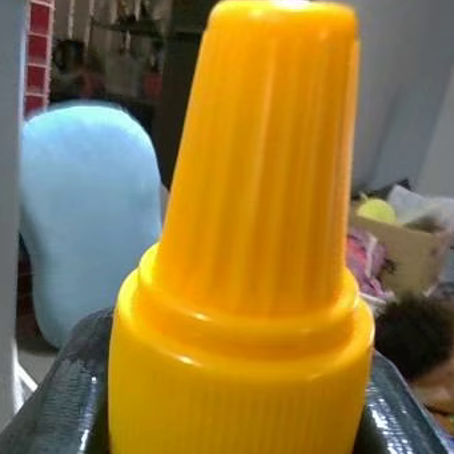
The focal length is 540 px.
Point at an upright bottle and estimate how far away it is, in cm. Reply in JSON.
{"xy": [233, 321], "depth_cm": 5.5}
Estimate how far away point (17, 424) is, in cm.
6.4
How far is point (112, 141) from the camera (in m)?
0.960
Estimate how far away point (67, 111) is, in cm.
91.7
